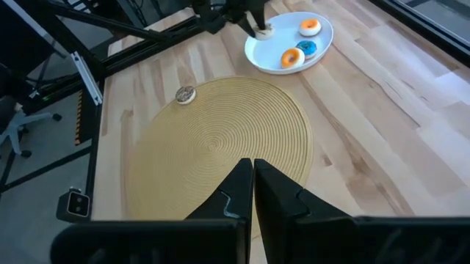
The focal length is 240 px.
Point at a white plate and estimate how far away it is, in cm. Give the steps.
Pixel: (263, 50)
Endpoints: (246, 57), (333, 28)
Apparent size = √((333 - 246)² + (57 - 28)²) = 92 px
Actual size ≈ 19.6 cm
Distance from the camera = focal length · actual size / apparent size = 240 · 19.6 / 92 = 51.1 cm
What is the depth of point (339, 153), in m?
0.379
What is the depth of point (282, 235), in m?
0.066
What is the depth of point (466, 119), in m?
0.347
